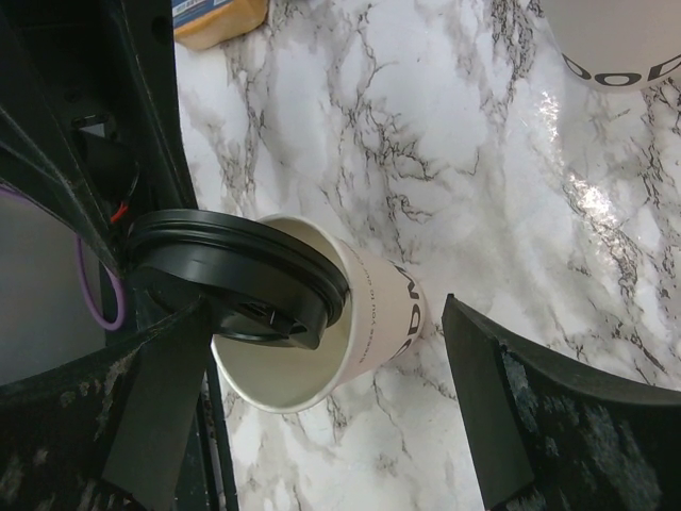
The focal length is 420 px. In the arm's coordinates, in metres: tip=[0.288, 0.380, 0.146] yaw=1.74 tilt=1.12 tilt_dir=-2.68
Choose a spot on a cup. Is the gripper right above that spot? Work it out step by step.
Cup: at (282, 380)
Where the gripper would land: (326, 313)
Gap right in the picture ≈ -0.046 m
Gap up in the picture ≈ -0.029 m
Picture right, in the arm's axes = (cos(yaw), sin(yaw)) = (cos(1.74), sin(1.74)) = (-0.168, 0.986)
Picture up, in the arm's axes = (-sin(yaw), cos(yaw)) = (-0.986, -0.168)
Move = gap right · picture right + gap up · picture up = -0.046 · (-0.168, 0.986) + (-0.029) · (-0.986, -0.168) = (0.036, -0.040) m
New position = tip + move = (0.288, 0.380) + (0.036, -0.040) = (0.324, 0.340) m
Distance to move = √(0.036² + (-0.040)²) = 0.054 m
Lined up (within 0.02 m)? 0.054 ≥ 0.02, so no
